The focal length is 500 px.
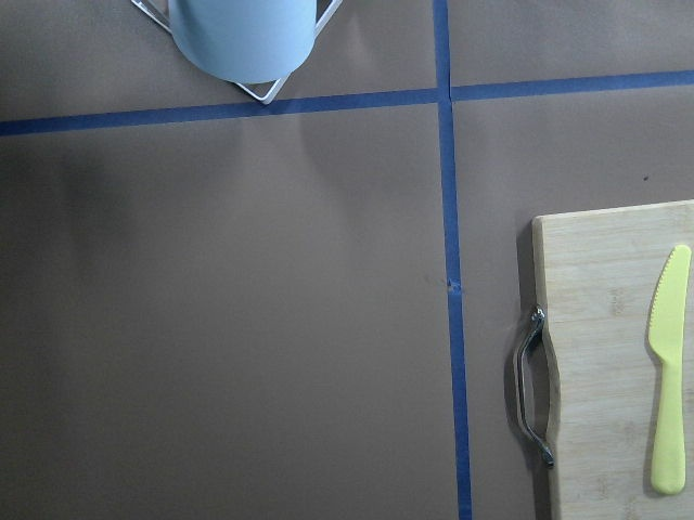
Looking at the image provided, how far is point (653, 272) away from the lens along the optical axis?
0.340 metres

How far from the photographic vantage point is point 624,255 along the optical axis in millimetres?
339

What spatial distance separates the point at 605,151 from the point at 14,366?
44.5 centimetres

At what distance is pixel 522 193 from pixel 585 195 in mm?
43

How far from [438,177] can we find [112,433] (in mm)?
298

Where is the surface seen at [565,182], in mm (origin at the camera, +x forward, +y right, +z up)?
(349, 151, 56)

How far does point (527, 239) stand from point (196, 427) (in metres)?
0.272

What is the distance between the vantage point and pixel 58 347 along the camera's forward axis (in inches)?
14.23

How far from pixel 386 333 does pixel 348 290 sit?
0.041 m

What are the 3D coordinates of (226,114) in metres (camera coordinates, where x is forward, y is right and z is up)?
(0.349, -0.084, 0.103)

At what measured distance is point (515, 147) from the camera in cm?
34.8

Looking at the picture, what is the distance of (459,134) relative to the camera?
1.142 feet

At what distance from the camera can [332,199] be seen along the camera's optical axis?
353mm

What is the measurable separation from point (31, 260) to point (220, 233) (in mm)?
136

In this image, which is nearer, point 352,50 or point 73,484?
point 352,50

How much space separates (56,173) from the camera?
35.3 cm

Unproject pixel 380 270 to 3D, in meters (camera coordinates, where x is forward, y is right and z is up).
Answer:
(0.356, 0.023, -0.005)

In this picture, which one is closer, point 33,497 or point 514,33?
point 514,33

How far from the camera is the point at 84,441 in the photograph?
0.366m

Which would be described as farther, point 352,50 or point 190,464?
point 190,464

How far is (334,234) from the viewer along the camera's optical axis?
1.163 feet
